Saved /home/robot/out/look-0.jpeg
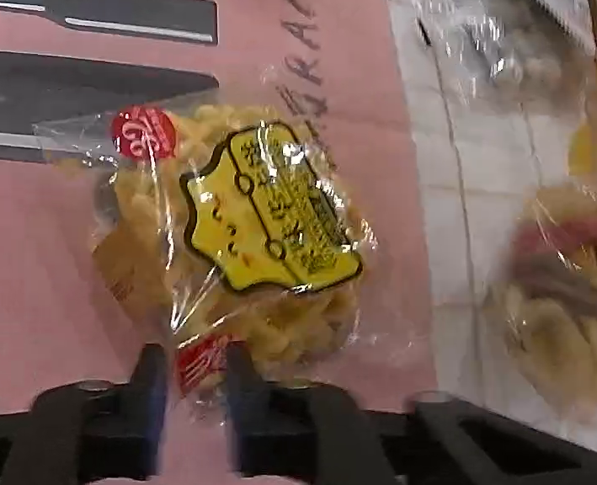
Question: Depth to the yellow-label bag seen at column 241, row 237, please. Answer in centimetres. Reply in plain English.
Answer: The yellow-label bag seen at column 241, row 237 appears at a camera distance of 16.9cm.

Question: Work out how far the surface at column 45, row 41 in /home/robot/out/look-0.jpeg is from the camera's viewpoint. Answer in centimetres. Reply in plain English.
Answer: The surface at column 45, row 41 in /home/robot/out/look-0.jpeg lies at roughly 20.7cm from the camera.

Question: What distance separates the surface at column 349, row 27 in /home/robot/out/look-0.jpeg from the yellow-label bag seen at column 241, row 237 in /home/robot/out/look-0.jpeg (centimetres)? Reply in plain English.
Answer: The vector from the surface at column 349, row 27 in /home/robot/out/look-0.jpeg to the yellow-label bag seen at column 241, row 237 in /home/robot/out/look-0.jpeg has a length of 13.5cm.

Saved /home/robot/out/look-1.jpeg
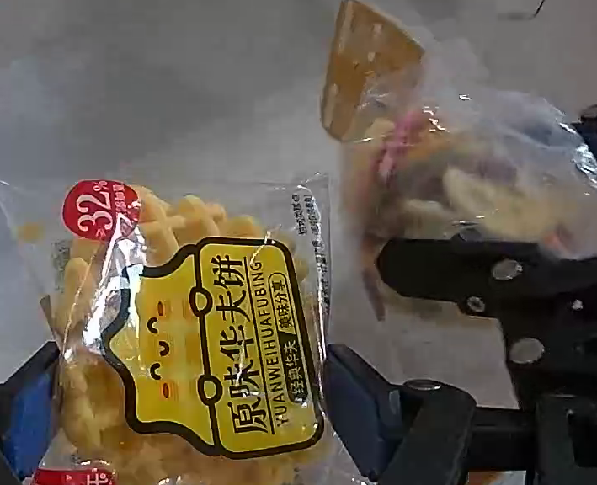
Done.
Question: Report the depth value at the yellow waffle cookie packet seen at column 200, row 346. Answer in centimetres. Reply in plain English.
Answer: The yellow waffle cookie packet seen at column 200, row 346 appears at a camera distance of 13.1cm.

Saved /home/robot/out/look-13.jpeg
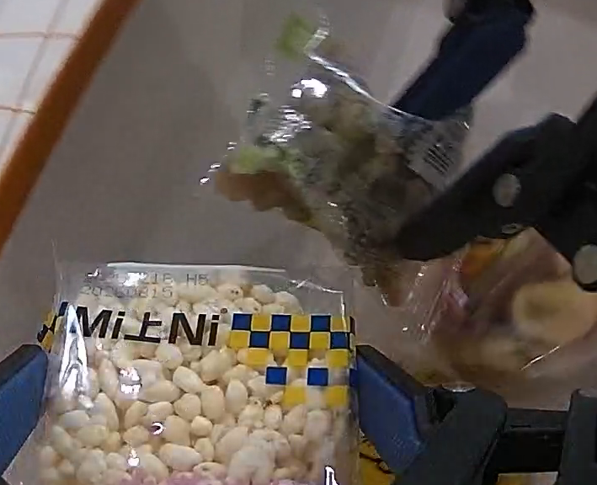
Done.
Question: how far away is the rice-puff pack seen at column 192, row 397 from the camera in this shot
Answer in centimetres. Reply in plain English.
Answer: The distance between the lens and the rice-puff pack seen at column 192, row 397 is 12.0cm.

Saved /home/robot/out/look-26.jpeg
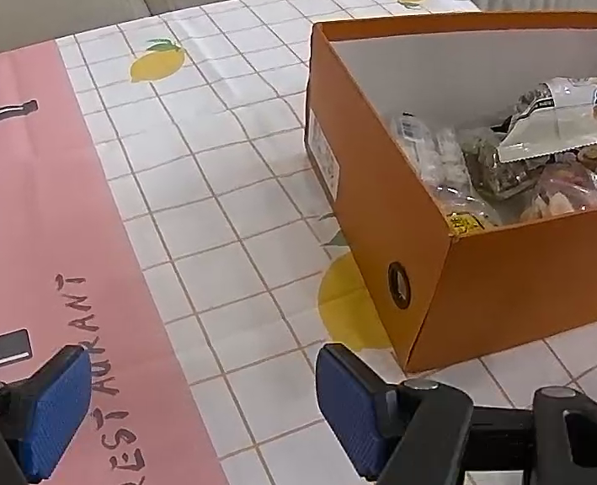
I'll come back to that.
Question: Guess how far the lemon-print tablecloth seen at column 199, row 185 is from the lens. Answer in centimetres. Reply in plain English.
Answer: Measured from the camera, the lemon-print tablecloth seen at column 199, row 185 is 45.4cm away.

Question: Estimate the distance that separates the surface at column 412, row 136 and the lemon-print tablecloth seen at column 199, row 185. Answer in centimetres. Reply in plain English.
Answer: The distance from the surface at column 412, row 136 to the lemon-print tablecloth seen at column 199, row 185 is 15.8cm.

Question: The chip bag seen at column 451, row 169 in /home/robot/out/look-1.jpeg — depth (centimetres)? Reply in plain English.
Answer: The chip bag seen at column 451, row 169 in /home/robot/out/look-1.jpeg sits 16.5cm from the camera.

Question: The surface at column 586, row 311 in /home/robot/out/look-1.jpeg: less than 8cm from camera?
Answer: nope

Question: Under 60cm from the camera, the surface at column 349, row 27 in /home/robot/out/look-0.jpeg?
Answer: yep

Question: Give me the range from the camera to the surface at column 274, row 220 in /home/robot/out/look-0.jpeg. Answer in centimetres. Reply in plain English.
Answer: The surface at column 274, row 220 in /home/robot/out/look-0.jpeg has a depth from the camera of 17.5cm.

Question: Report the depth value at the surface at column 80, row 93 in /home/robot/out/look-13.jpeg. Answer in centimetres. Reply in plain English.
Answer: The depth at the surface at column 80, row 93 in /home/robot/out/look-13.jpeg is 17.7cm.

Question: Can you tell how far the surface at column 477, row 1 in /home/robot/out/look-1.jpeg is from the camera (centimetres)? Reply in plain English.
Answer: The camera is separated from the surface at column 477, row 1 in /home/robot/out/look-1.jpeg by 29.2cm.

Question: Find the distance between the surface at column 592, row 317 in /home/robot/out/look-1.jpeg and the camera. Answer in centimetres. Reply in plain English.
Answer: The distance from the camera to the surface at column 592, row 317 in /home/robot/out/look-1.jpeg is 12.2cm.

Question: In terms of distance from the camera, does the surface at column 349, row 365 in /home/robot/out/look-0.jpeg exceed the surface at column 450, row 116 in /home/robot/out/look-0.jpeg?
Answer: nope

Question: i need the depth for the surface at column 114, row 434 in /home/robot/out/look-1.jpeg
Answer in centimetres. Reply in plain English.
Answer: Looking through the camera, the surface at column 114, row 434 in /home/robot/out/look-1.jpeg is about 11.9cm away.

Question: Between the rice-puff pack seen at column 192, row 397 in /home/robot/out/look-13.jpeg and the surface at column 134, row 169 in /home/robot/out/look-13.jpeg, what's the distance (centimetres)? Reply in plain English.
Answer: A string stretched from the rice-puff pack seen at column 192, row 397 in /home/robot/out/look-13.jpeg to the surface at column 134, row 169 in /home/robot/out/look-13.jpeg would measure 12.5cm.

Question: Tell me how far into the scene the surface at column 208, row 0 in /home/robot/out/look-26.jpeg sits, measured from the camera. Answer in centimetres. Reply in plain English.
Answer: The range from the camera to the surface at column 208, row 0 in /home/robot/out/look-26.jpeg is 68.9cm.

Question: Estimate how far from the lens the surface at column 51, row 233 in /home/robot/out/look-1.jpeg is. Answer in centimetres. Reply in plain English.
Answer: The z-distance from the camera to the surface at column 51, row 233 in /home/robot/out/look-1.jpeg is 12.8cm.

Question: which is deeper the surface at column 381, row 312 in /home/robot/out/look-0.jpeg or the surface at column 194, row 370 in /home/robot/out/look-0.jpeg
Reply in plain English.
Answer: In terms of distance to the camera, between the surface at column 381, row 312 in /home/robot/out/look-0.jpeg and the surface at column 194, row 370 in /home/robot/out/look-0.jpeg the larger belongs to the surface at column 381, row 312 in /home/robot/out/look-0.jpeg.

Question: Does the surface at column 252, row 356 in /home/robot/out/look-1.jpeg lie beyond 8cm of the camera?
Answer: yep

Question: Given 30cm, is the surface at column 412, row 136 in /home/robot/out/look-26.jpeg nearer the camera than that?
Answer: nope

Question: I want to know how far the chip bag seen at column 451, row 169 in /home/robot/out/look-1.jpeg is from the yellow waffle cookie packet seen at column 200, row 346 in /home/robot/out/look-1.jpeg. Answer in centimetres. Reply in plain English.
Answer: The vector from the chip bag seen at column 451, row 169 in /home/robot/out/look-1.jpeg to the yellow waffle cookie packet seen at column 200, row 346 in /home/robot/out/look-1.jpeg has a length of 8.2cm.

